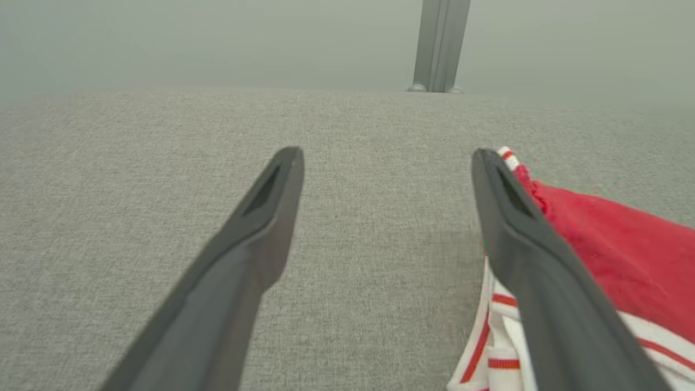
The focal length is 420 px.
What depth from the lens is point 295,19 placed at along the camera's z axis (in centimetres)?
69.5

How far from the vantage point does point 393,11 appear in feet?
2.267

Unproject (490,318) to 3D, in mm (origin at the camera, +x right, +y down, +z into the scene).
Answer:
(74, 62, 220)

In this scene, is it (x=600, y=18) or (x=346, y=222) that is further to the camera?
(x=600, y=18)

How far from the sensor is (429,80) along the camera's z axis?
77.3cm

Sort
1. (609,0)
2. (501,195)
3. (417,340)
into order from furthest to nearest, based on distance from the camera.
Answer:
(609,0) > (417,340) > (501,195)

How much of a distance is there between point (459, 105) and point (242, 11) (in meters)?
0.447

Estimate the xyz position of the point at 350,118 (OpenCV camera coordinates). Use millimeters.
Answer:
(3, -73, 390)

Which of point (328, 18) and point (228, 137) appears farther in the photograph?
point (328, 18)

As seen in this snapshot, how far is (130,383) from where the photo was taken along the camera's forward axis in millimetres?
58

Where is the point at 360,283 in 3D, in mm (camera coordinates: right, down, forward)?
(8, 48, 243)

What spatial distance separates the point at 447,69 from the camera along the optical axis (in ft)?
2.471

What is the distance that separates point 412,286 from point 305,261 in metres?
0.063

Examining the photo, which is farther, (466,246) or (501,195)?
(466,246)

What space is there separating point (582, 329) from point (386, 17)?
0.713 metres

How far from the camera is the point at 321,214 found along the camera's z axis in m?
0.283

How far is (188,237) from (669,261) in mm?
291

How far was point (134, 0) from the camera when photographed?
669 millimetres

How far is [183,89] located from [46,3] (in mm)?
431

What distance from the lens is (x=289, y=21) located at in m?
0.697

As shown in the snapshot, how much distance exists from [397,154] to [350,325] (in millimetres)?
157

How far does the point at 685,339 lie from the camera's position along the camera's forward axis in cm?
21.9

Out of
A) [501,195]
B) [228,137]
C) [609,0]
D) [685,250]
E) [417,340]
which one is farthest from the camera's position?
[609,0]
